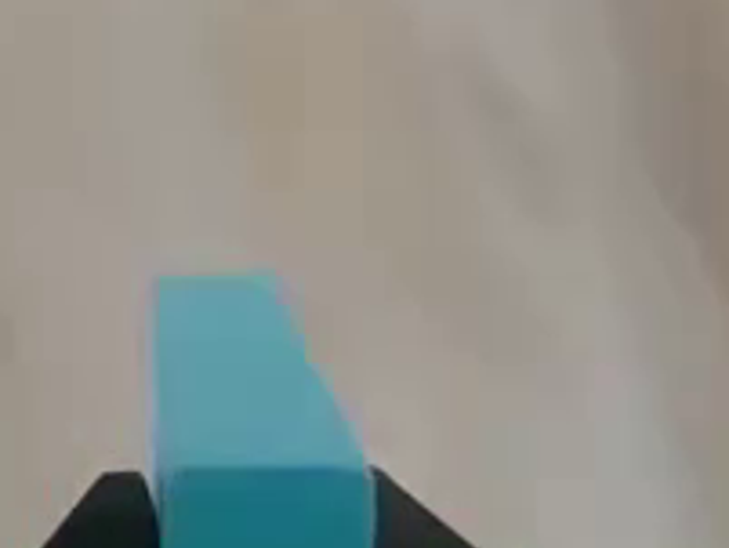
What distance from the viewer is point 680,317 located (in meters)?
0.361

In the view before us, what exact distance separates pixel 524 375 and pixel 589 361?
1.9 cm

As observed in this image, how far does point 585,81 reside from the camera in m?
0.382

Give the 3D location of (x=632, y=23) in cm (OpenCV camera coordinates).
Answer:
(7.8, -7.6, 39.1)

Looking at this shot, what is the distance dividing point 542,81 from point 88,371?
0.163m

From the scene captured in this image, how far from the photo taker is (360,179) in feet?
1.180

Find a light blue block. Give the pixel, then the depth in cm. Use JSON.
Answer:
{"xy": [255, 484], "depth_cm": 8.4}

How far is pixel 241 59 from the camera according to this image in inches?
14.42

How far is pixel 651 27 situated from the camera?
391mm

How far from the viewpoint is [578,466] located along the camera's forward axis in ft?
1.124

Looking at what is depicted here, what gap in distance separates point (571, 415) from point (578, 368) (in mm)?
14

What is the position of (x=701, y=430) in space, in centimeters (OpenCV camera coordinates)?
(8.9, 4.4, 35.2)

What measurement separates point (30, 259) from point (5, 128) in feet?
0.142

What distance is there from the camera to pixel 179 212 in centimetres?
34.7

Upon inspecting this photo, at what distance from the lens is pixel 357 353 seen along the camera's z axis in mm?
342
